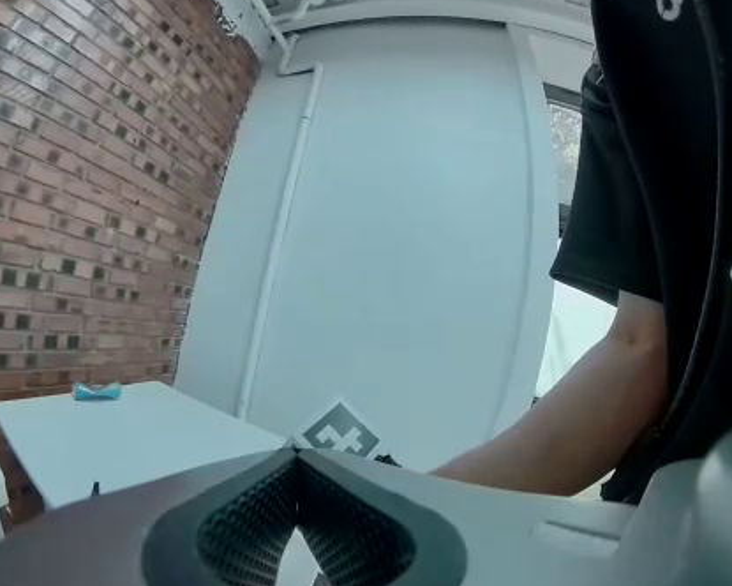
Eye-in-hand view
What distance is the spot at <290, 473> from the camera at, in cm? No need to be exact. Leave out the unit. 8
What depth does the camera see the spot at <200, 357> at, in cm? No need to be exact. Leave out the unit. 99
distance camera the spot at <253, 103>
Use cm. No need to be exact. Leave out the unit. 119
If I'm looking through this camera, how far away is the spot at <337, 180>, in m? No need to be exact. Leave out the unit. 1.05
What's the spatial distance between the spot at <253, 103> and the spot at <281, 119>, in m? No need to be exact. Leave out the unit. 0.25
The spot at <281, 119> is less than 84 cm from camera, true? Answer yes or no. No.
